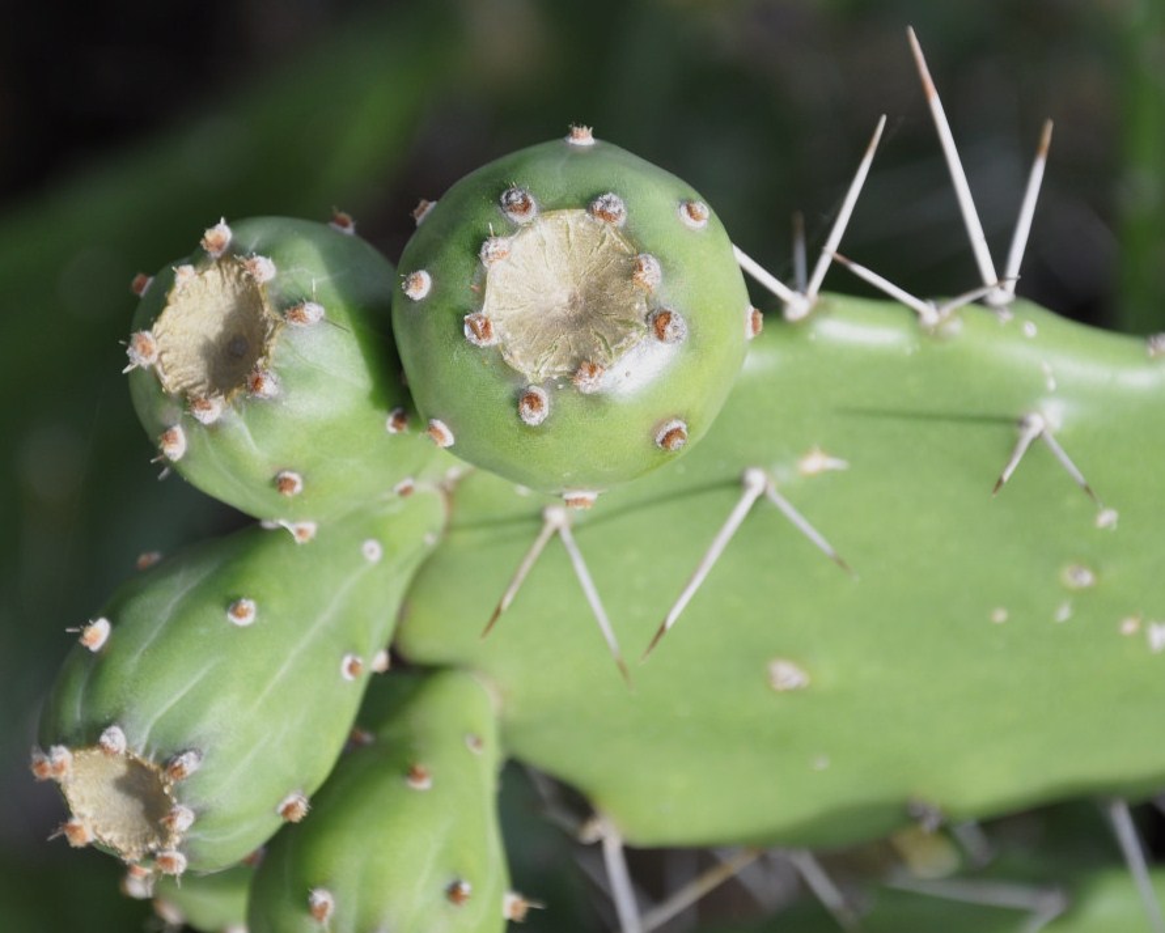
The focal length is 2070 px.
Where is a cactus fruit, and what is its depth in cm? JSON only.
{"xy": [225, 687], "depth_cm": 23.5}
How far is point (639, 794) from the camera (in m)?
0.305
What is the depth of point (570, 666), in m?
0.288
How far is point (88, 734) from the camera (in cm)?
23.2
